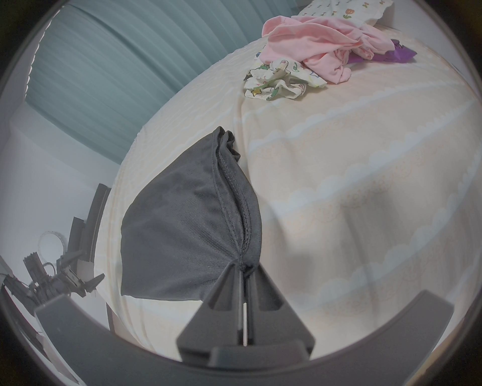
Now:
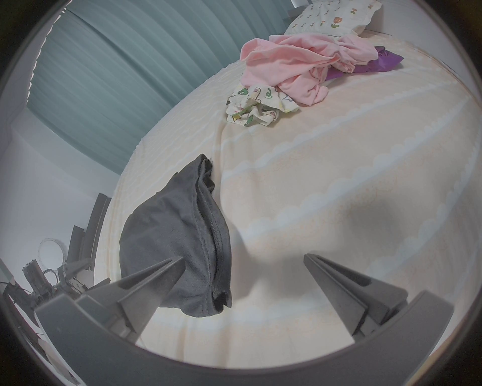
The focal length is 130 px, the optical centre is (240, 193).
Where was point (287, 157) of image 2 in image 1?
[322, 128]
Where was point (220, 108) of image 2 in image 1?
[236, 85]
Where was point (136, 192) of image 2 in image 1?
[139, 176]
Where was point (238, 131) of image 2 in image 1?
[260, 104]
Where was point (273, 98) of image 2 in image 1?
[301, 72]
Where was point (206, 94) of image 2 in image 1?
[214, 76]
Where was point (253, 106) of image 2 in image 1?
[278, 80]
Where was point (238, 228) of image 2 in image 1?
[275, 201]
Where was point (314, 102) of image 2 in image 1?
[340, 81]
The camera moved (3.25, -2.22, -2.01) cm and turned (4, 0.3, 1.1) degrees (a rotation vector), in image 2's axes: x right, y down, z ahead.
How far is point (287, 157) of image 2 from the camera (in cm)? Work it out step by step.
Same point in image 1: (322, 128)
Lens distortion: too large to triangulate
Depth: about 14.4 cm
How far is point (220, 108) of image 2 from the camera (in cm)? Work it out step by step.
Same point in image 1: (236, 85)
Lens distortion: too large to triangulate
Depth: about 29.3 cm
